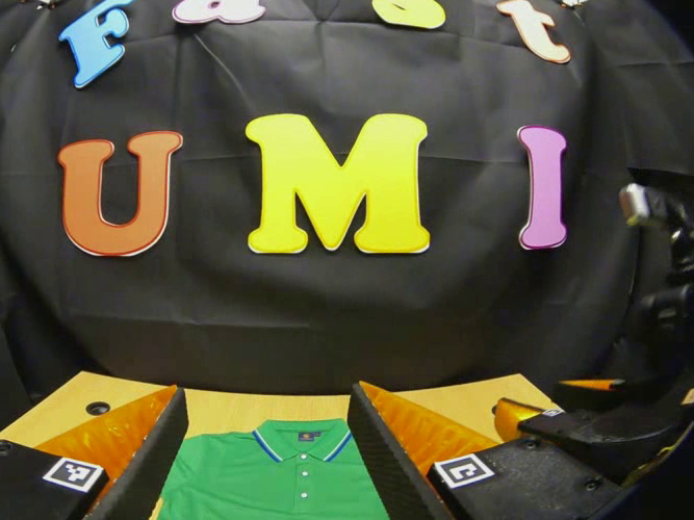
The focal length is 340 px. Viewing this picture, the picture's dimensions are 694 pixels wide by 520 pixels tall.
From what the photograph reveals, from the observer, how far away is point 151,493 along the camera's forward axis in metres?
0.070

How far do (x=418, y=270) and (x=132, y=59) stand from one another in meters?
0.867

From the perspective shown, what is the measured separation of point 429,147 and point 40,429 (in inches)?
38.71

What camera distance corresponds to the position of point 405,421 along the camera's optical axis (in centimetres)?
11.4

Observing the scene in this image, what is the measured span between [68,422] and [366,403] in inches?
24.89

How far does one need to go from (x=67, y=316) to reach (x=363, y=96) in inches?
34.16

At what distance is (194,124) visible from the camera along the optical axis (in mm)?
576

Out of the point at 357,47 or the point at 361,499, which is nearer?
the point at 361,499

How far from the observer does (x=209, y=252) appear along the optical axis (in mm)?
592

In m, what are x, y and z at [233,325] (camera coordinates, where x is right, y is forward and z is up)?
(-0.218, 0.613, -0.147)

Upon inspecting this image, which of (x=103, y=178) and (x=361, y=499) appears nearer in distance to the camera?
(x=361, y=499)

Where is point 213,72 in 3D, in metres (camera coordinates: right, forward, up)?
(-0.263, 0.572, 0.468)

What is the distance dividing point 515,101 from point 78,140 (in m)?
1.008

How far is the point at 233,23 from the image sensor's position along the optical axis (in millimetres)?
563

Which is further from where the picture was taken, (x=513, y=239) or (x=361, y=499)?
(x=513, y=239)

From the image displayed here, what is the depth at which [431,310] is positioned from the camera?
0.662 meters

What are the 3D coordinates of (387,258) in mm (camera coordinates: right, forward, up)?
(79, 637, 3)

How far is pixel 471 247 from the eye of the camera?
65.3 cm

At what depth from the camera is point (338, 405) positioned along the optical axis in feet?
2.045

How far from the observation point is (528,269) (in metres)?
0.670

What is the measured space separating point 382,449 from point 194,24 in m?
0.927
